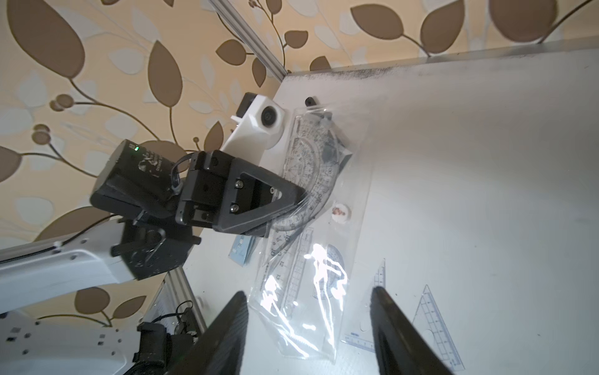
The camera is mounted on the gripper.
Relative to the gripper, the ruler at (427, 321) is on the right.
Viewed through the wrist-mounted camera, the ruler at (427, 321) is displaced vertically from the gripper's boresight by 17.9cm down.
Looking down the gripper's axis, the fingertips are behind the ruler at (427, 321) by 10.6cm.
